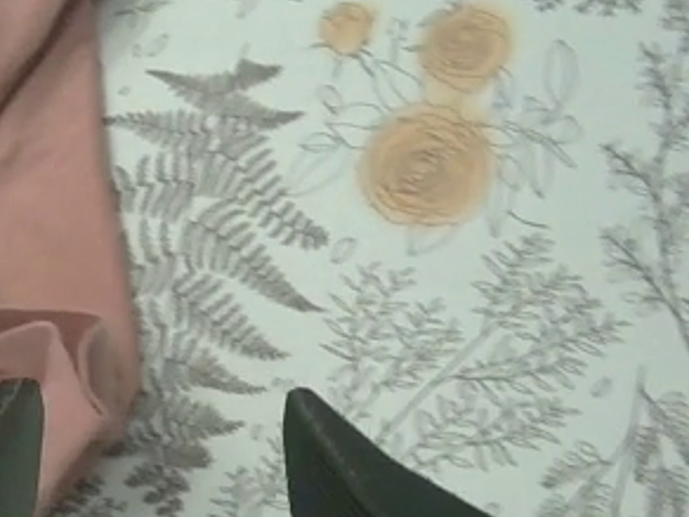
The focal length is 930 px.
1. Assess if the spot at pixel <612, 93> is at a larger distance from the camera than the spot at pixel <22, 506>.
(a) Yes (b) No
a
2. Could you work out the distance between the spot at pixel <494, 258> and the spot at pixel <612, 93>?
(a) 3.5 centimeters (b) 6.0 centimeters (c) 2.0 centimeters
b
3. Can you tell how far the spot at pixel <109, 83> is from the camera?
(a) 15.8 centimeters (b) 33.2 centimeters (c) 70.0 centimeters
b
4. i need the depth for the spot at pixel <494, 258>
(a) 16.2 centimeters (b) 28.7 centimeters
b
